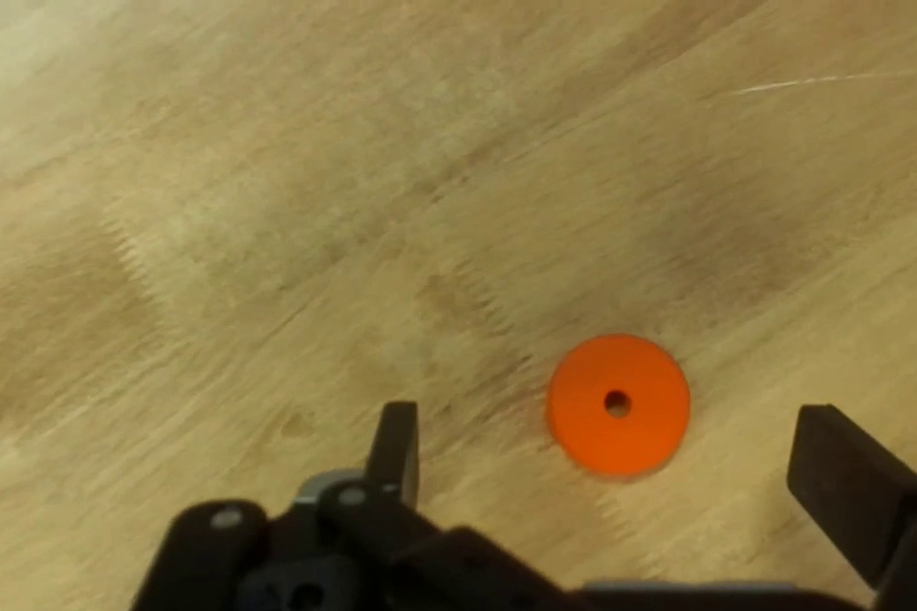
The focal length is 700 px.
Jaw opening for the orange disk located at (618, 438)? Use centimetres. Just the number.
3.9
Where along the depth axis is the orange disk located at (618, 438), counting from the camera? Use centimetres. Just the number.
18.5
